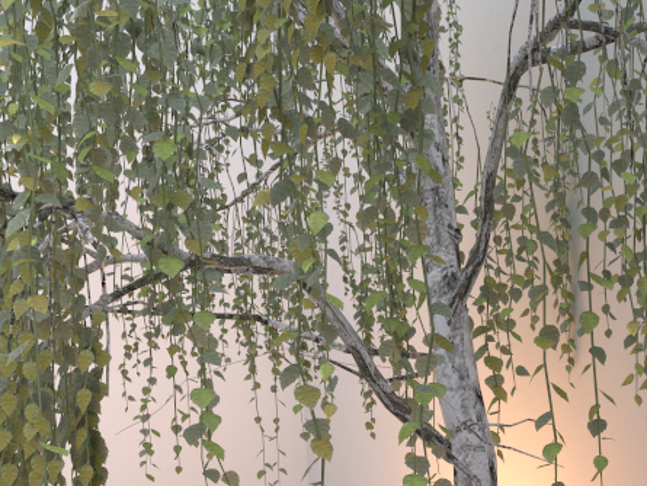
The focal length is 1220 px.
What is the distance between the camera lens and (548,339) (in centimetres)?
131

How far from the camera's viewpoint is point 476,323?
131 inches

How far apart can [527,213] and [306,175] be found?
1.54 metres

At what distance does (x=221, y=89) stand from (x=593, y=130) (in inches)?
33.7

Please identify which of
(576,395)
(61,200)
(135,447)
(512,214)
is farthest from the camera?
(135,447)

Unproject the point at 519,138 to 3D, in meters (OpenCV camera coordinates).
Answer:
(0.21, -0.11, 1.34)

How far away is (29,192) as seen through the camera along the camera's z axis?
1645mm

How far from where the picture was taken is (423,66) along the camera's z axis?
1.46 m

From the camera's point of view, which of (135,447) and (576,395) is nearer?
(576,395)

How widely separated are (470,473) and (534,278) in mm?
919

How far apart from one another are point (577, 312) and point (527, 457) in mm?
443

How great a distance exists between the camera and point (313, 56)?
1340 mm

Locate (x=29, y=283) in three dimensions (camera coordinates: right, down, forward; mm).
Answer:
(-317, 49, 1419)

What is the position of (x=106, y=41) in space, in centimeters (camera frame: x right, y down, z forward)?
(-45, -41, 279)

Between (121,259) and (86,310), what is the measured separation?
0.34 meters

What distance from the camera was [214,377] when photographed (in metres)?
4.52

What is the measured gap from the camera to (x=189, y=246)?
1.76 metres

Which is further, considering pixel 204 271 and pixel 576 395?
pixel 576 395

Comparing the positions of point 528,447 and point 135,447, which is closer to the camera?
point 528,447

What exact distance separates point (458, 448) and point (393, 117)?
873 mm

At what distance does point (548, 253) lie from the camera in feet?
9.75

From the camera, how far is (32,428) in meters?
1.38

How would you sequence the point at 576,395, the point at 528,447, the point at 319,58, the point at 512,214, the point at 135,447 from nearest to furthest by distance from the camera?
the point at 319,58 < the point at 512,214 < the point at 576,395 < the point at 528,447 < the point at 135,447
